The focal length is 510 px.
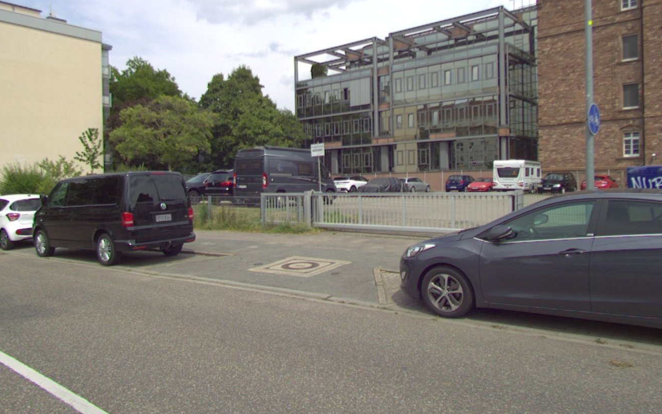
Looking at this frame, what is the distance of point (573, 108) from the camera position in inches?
1745

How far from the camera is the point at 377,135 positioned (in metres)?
55.9

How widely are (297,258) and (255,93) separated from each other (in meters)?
54.1

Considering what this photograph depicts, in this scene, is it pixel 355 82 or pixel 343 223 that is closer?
pixel 343 223

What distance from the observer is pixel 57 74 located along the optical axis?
4281 cm

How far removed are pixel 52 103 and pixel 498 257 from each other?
46.1 meters

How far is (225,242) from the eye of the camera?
477 inches

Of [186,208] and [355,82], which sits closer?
[186,208]

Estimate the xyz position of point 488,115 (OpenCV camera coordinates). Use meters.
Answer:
(14.75, -8.44, 48.48)

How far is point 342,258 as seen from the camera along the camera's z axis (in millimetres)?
9483

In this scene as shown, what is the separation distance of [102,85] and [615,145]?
46.0 metres

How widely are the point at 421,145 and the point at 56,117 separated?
115 ft

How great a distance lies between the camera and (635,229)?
514cm

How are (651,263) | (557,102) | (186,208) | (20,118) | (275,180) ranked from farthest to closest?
(557,102), (20,118), (275,180), (186,208), (651,263)

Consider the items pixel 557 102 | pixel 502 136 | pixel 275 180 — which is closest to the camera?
pixel 275 180

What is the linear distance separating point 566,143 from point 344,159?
925 inches

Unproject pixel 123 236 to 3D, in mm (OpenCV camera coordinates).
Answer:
(-4126, 580, 9827)

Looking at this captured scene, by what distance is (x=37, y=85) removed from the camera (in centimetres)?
4138

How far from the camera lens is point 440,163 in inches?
2041

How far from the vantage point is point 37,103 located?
136 feet

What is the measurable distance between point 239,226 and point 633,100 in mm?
38494

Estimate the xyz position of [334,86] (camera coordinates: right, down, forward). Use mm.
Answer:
(382, -13849, 59372)
